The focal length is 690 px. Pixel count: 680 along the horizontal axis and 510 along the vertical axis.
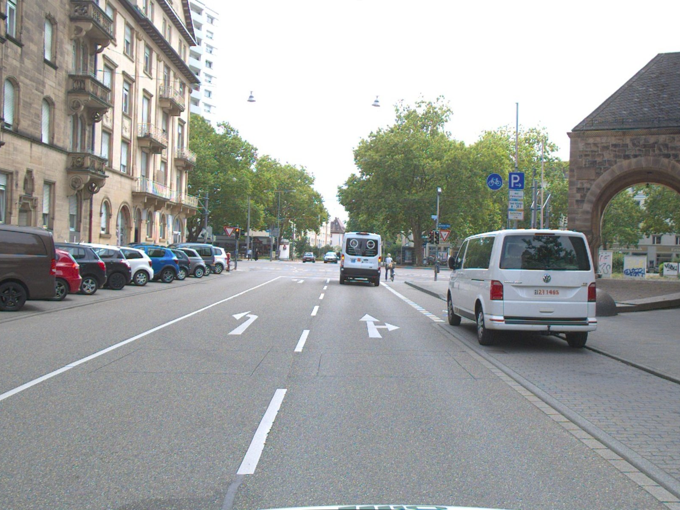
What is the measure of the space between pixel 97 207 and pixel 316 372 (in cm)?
3262

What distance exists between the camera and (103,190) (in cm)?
3941

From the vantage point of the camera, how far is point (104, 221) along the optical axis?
40.5 metres

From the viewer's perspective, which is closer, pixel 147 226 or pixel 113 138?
pixel 113 138

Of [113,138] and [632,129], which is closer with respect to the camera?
[632,129]

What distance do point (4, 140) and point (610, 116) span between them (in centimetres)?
2574

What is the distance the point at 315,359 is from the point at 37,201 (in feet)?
82.1

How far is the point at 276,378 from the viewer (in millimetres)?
8560

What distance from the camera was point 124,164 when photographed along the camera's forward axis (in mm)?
43902

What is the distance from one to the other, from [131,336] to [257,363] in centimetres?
378

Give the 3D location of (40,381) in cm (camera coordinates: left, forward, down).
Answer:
(350, 813, 141)

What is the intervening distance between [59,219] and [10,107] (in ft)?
20.7

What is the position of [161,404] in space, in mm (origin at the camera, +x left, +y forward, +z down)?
(1815, 7033, 1450)

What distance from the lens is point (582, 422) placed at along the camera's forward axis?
6419 mm

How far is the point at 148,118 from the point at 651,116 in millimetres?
33422

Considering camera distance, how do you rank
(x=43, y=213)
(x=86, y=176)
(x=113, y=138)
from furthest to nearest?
1. (x=113, y=138)
2. (x=86, y=176)
3. (x=43, y=213)

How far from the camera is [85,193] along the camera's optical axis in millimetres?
36620

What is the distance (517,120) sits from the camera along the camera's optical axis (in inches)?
1171

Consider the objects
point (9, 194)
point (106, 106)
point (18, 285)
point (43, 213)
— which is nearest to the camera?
point (18, 285)

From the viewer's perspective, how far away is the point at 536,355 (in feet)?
34.9

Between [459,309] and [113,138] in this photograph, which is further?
[113,138]

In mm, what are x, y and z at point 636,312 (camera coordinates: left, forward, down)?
(-8253, 18903, 1513)

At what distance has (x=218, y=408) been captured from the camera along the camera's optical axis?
692 centimetres
